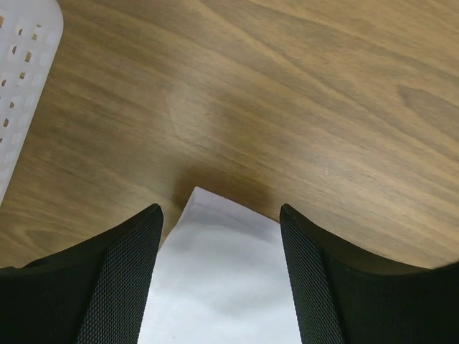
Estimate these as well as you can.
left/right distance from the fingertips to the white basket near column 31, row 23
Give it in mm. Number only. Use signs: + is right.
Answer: -73
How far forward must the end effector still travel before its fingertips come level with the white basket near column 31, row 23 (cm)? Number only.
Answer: 3.6
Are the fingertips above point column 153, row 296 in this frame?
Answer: yes
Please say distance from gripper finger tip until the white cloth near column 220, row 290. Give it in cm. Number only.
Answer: 6.2
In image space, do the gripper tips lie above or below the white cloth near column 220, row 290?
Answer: above
